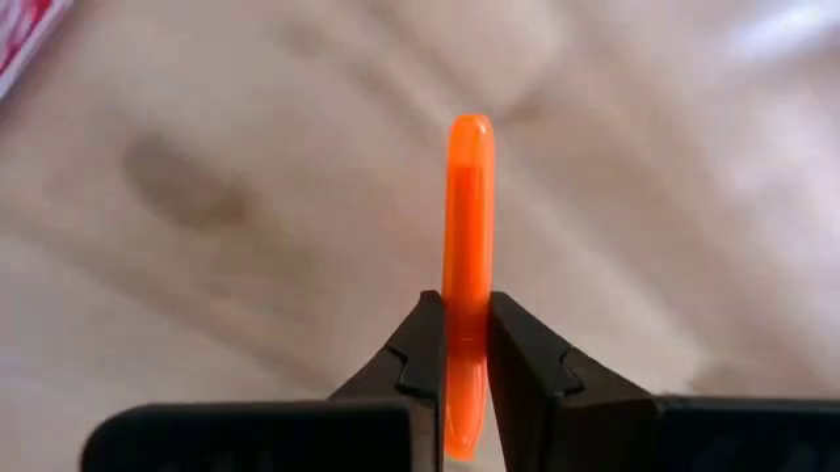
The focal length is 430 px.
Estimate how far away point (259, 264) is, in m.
0.12
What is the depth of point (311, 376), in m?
0.13
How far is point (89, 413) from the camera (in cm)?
11.0
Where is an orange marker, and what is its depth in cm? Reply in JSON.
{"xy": [467, 249], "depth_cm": 9.4}
